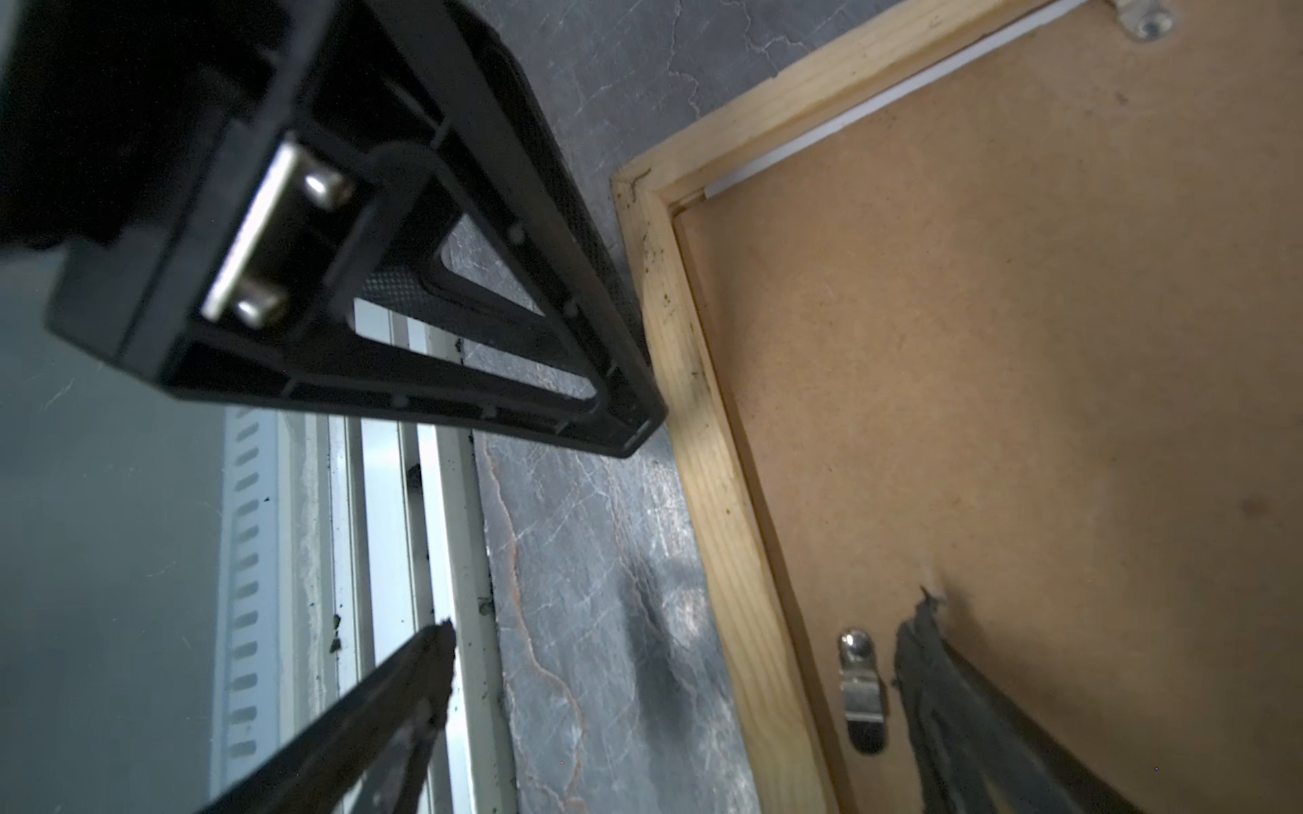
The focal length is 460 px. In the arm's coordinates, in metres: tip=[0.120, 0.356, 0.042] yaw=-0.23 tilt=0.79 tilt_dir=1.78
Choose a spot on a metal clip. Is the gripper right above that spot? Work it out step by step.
Metal clip: at (862, 685)
Going straight down, the gripper lands at: (715, 616)
Error right in the image ≈ 0.036 m
Error up in the image ≈ -0.009 m
Image right, in the arm's axes = (cos(yaw), sin(yaw)) = (cos(-0.23), sin(-0.23)) = (0.974, -0.228)
Image up, in the arm's axes = (-sin(yaw), cos(yaw)) = (0.228, 0.974)
Move = error right × image right + error up × image up = 0.036 × (0.974, -0.228) + (-0.009) × (0.228, 0.974) = (0.033, -0.017) m
New position = tip + move = (0.120, 0.356) + (0.033, -0.017) = (0.153, 0.339) m
Length of the move = √(0.033² + (-0.017)²) = 0.037 m
Lined up (within 0.02 m)? 0.037 ≥ 0.02, so no
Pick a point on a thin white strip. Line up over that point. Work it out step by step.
Thin white strip: at (871, 108)
Going straight down, the gripper lands at: (715, 616)
Error right in the image ≈ 0.051 m
Error up in the image ≈ 0.126 m
Image right, in the arm's axes = (cos(yaw), sin(yaw)) = (cos(-0.23), sin(-0.23)) = (0.974, -0.228)
Image up, in the arm's axes = (-sin(yaw), cos(yaw)) = (0.228, 0.974)
Move = error right × image right + error up × image up = 0.051 × (0.974, -0.228) + 0.126 × (0.228, 0.974) = (0.078, 0.111) m
New position = tip + move = (0.120, 0.356) + (0.078, 0.111) = (0.198, 0.467) m
Length of the move = √(0.078² + 0.111²) = 0.136 m
Lined up before the move (within 0.02 m)? 0.136 ≥ 0.02, so no
